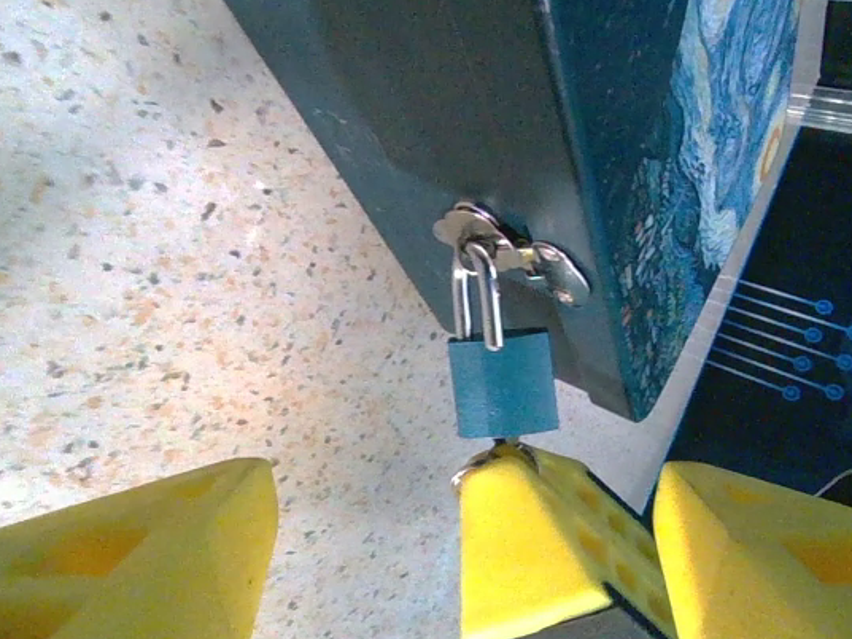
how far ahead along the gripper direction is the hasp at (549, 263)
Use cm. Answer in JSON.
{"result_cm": 4.5}
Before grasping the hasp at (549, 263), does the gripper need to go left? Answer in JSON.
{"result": false}
